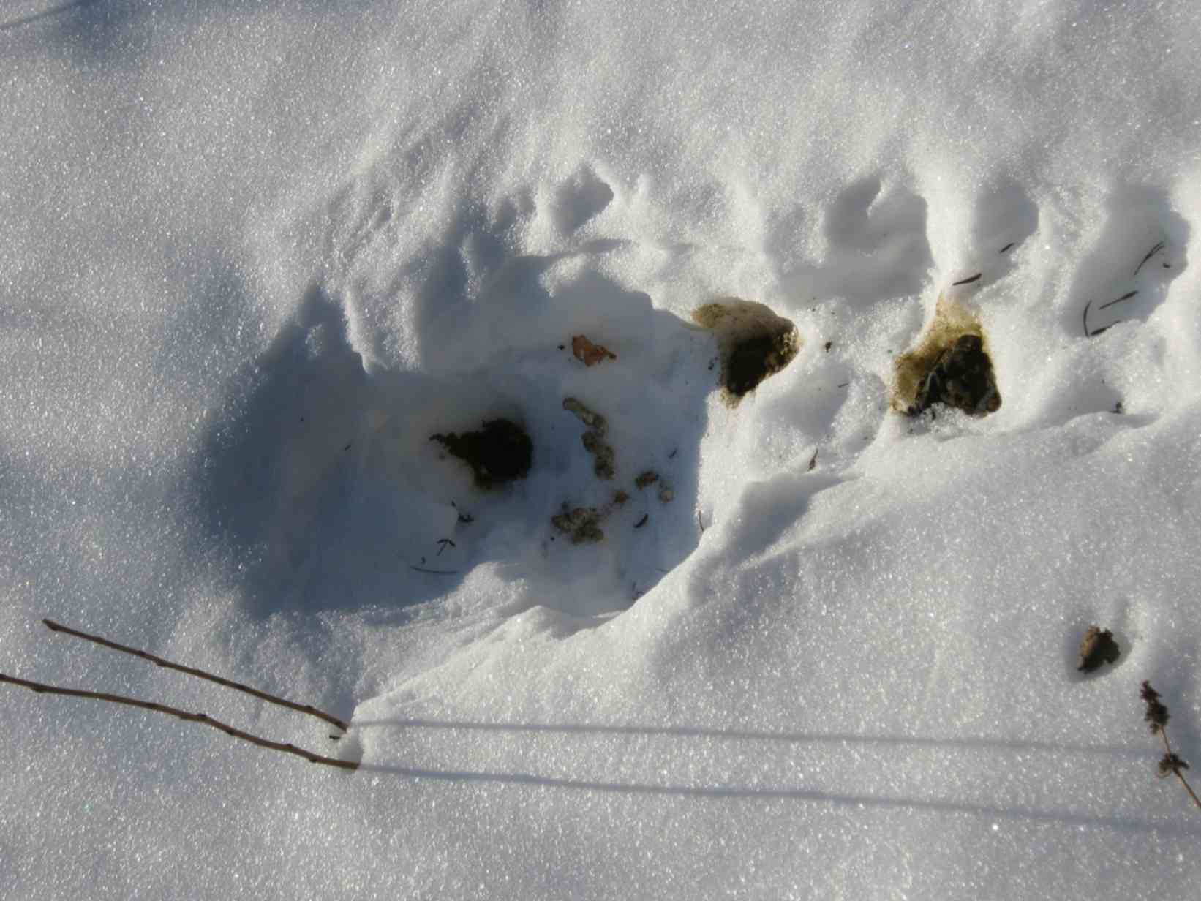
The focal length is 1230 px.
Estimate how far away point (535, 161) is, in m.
0.69
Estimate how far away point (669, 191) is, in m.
0.67
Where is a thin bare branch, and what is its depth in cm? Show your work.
Position in the image: (198, 676)
Edge pixels: (42, 620), (347, 725)
Span in the image = √((347 - 42)² + (725 - 620)²) = 323 px
Physical span ≈ 17.0 cm
Depth = focal length · physical span / span in the image = 1230 · 17.0 / 323 = 64.7 cm
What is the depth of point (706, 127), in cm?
66.9
